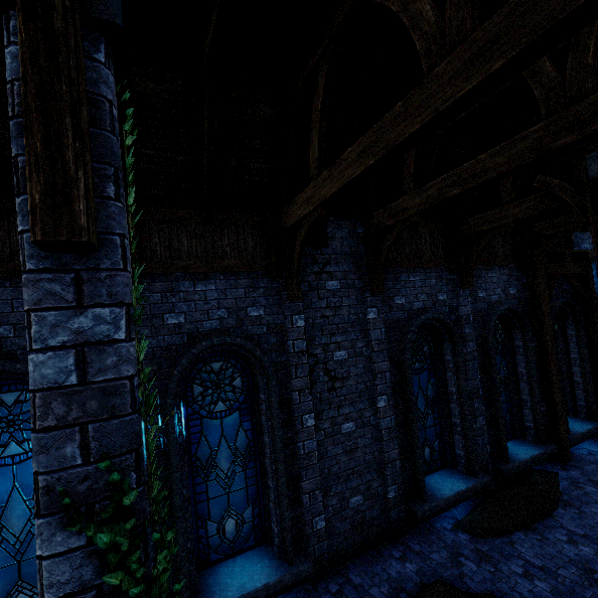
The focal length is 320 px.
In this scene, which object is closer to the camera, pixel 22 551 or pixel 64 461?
pixel 64 461

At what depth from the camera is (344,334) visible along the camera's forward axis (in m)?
6.87

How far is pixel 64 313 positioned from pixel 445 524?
28.5 ft

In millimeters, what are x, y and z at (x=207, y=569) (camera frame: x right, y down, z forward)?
(-1601, 4769, 5584)

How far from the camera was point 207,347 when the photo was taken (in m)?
5.39

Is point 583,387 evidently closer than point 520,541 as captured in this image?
No

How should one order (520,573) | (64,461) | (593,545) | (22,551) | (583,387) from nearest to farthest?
(64,461) < (22,551) < (520,573) < (593,545) < (583,387)

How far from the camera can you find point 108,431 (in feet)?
5.50

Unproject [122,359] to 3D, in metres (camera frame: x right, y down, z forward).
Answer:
(-0.96, 0.33, 1.75)

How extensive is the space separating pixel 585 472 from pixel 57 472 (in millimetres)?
12030

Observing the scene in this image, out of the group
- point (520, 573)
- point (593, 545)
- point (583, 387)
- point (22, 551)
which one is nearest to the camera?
point (22, 551)

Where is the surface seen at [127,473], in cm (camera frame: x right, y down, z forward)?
(-91, 93, 170)

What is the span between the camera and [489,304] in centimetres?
905

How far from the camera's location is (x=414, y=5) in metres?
3.22

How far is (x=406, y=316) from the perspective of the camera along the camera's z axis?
7667 millimetres

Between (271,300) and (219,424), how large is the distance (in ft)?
8.20

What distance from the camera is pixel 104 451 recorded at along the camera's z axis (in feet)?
5.29

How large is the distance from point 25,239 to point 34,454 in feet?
3.49

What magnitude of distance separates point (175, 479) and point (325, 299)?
4.14 m

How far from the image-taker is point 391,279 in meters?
7.59

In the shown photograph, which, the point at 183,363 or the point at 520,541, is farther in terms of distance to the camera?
the point at 520,541

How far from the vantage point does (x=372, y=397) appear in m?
7.01

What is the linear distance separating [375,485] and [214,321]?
4.87 m
